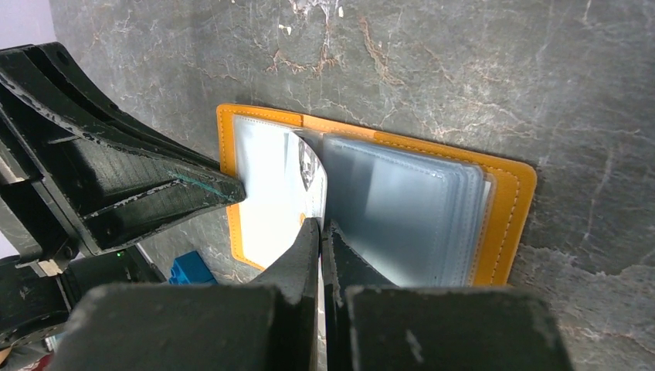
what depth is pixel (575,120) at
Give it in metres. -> 0.091 metres
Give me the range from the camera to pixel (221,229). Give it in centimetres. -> 24.9 centimetres
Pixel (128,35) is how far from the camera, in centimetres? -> 28.0 centimetres
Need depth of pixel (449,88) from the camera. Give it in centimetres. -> 11.1 centimetres
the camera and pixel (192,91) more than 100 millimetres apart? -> yes
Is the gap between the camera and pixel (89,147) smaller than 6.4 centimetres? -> no
